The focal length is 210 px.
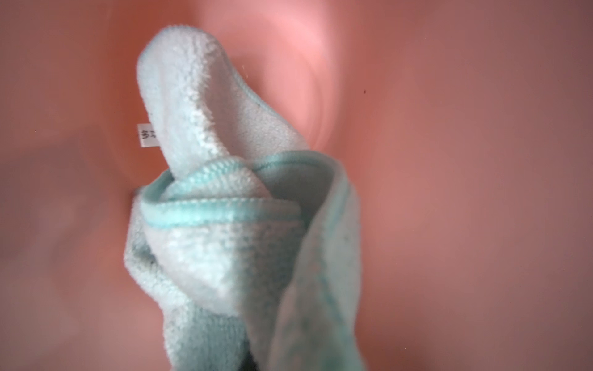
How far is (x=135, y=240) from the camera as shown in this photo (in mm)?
96

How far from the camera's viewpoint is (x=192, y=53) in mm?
80

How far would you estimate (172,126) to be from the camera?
0.264ft

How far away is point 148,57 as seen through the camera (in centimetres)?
8.7

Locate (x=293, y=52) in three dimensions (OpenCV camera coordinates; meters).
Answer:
(0.004, -0.095, 0.162)

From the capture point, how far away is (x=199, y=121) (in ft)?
0.26

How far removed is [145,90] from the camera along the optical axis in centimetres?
8.8

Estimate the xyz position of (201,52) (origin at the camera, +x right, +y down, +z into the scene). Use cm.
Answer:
(-3.4, -4.7, 8.1)

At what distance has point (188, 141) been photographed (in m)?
0.08

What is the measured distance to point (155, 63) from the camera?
0.279ft

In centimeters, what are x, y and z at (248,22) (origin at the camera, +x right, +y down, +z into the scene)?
(-2.8, -10.5, 14.7)

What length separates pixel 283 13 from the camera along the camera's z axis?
0.15m
